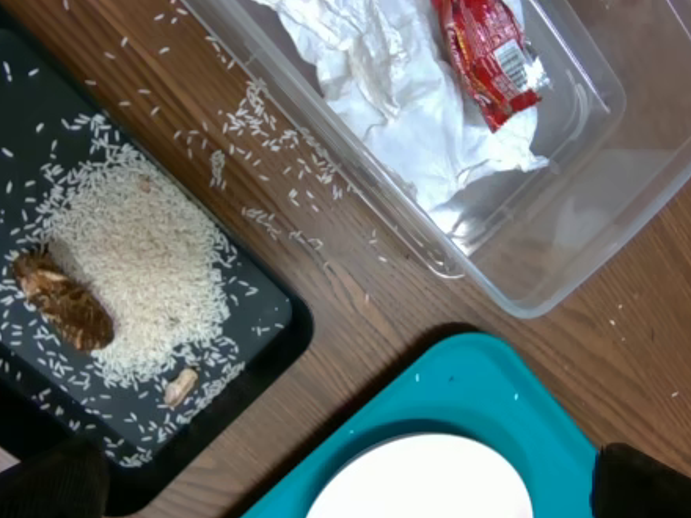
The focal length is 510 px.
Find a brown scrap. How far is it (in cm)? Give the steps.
Location: (66, 297)
Edge pixels: (22, 253), (104, 347)
Span in the image = √((104 − 22)² + (347 − 253)²) = 125 px
Real span ≈ 7.4 cm
Distance from the camera = focal length × real span / span in the image = 510 × 7.4 / 125 = 30.2 cm
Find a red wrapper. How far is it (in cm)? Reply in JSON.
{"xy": [490, 57], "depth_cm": 32.1}
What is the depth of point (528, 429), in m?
0.407
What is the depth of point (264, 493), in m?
0.374
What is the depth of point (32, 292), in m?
0.301
